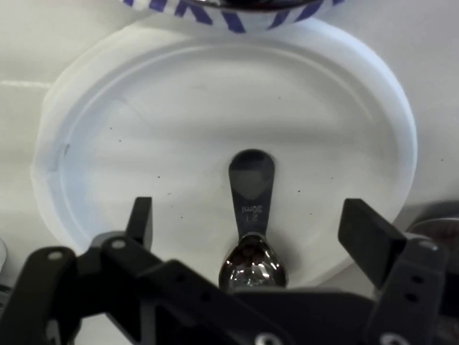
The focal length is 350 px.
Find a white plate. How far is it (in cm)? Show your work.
Position in the image: (180, 95)
Endpoints: (39, 137), (415, 159)
Apparent size = √((415 − 39)² + (159 − 137)²) = 377 px
Real size ≈ 21.5 cm
Depth = focal length × real size / apparent size = 350 × 21.5 / 377 = 20.0 cm
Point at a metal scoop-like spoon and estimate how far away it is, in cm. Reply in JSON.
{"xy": [252, 267], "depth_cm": 24.2}
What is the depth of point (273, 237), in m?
0.256
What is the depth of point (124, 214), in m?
0.249
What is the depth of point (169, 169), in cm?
22.6
